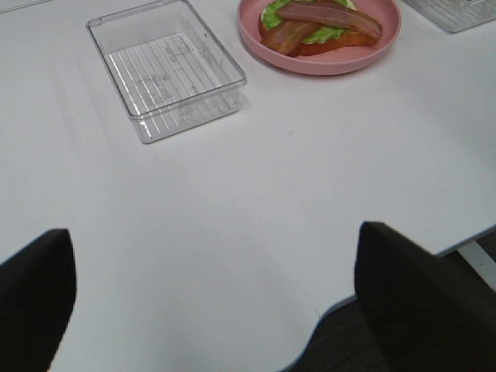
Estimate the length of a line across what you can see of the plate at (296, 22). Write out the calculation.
Physical size: about 20.2 cm
Endpoints: (239, 22), (400, 22)
Size in pixels = 400 - 239 = 161 px
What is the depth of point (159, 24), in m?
0.581
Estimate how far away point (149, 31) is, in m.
0.581
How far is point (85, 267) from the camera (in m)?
0.378
